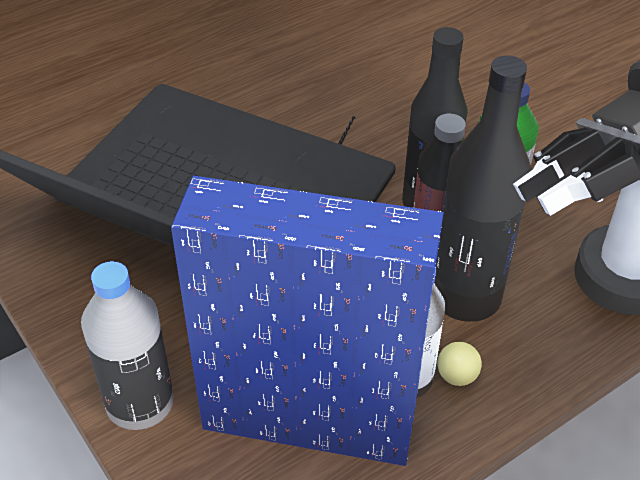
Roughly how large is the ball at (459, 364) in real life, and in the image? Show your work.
Physical size ≈ 4.2 cm
Endpoints: (452, 343), (466, 384)
Apparent size = sqrt((466 - 452)^2 + (384 - 343)^2) = 43 px
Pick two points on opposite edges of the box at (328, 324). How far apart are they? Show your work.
Physical size ≈ 19.5 cm
Endpoints: (183, 303), (424, 339)
Apparent size = sqrt((424 - 183)^2 + (339 - 303)^2) = 244 px
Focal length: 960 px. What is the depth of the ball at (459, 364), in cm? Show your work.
Depth = focal length * physical size / apparent size = 960 * 4.2 / 43 = 93.8 cm
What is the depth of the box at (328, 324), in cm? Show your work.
Depth = focal length * physical size / apparent size = 960 * 19.5 / 244 = 76.7 cm
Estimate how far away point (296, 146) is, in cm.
116.9
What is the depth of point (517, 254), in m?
1.067
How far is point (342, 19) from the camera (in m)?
1.371
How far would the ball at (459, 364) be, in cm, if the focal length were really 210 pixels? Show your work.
Depth = focal length * physical size / apparent size = 210 * 4.2 / 43 = 20.5 cm
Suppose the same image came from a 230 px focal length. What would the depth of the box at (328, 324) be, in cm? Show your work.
Depth = focal length * physical size / apparent size = 230 * 19.5 / 244 = 18.4 cm
